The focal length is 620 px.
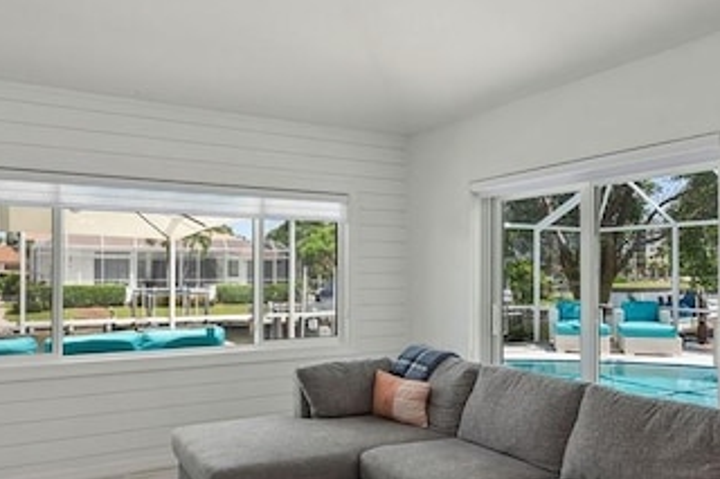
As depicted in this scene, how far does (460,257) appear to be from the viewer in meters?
4.98

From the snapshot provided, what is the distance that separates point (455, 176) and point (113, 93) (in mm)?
2614

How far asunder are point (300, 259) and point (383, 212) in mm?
862

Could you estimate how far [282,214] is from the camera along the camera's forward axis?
5.01 metres

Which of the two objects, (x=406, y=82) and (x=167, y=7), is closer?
(x=167, y=7)

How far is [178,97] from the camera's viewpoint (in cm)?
437

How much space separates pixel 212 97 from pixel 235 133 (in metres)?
0.42

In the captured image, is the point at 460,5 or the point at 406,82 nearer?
the point at 460,5

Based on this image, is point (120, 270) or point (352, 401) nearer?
point (352, 401)

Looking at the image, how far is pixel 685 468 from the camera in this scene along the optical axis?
2185 millimetres

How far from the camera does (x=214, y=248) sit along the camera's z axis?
15.8ft

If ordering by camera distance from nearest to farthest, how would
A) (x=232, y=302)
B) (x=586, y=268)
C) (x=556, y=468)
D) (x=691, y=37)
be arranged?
(x=556, y=468), (x=691, y=37), (x=586, y=268), (x=232, y=302)

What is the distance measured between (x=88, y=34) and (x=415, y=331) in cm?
342

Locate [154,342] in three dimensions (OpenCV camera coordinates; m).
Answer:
(-1.51, 0.77, 4.49)

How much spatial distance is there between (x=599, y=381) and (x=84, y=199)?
3650 mm

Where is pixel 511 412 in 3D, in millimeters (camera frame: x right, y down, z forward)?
(759, 870, 3021)

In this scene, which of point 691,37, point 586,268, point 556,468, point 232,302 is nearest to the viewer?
point 556,468

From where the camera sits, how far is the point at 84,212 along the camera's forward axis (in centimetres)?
430

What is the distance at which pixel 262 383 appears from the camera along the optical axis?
4.76 m

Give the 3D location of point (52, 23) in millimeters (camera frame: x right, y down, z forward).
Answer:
(-1562, -1089, 3232)

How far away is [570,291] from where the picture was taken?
430 centimetres

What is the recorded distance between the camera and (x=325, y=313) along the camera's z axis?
5249 millimetres

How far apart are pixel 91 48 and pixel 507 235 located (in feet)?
10.3
